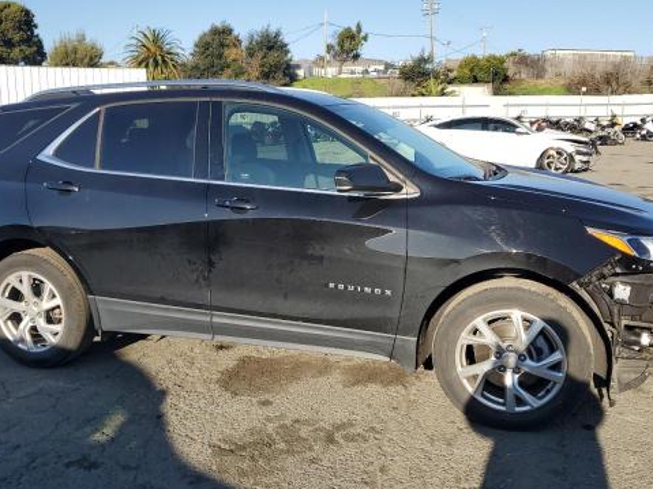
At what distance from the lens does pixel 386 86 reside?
208 ft

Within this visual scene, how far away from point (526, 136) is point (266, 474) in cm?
1636

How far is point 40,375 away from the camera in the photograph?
14.8 feet

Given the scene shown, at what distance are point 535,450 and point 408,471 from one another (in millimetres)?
725

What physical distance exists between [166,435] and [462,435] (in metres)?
1.64

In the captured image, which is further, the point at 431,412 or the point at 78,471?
the point at 431,412

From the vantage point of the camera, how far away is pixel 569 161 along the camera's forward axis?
1795 centimetres

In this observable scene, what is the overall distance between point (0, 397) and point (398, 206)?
2.73 m

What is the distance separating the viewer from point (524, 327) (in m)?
3.67

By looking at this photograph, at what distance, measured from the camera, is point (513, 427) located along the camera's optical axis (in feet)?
12.3

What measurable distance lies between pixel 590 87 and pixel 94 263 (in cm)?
6207

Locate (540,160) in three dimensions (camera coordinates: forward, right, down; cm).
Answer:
(1815, 571, -225)

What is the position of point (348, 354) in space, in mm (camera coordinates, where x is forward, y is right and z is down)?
(3975, 128, 654)

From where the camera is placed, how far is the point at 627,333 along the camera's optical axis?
361 centimetres

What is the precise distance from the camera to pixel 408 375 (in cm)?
455

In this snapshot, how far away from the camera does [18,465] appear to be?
336 cm

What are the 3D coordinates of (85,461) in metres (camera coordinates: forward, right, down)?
(3.40, -1.24, 1.11)

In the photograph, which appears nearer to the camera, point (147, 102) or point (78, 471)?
point (78, 471)

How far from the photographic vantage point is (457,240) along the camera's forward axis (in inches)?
144

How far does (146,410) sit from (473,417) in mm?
1920
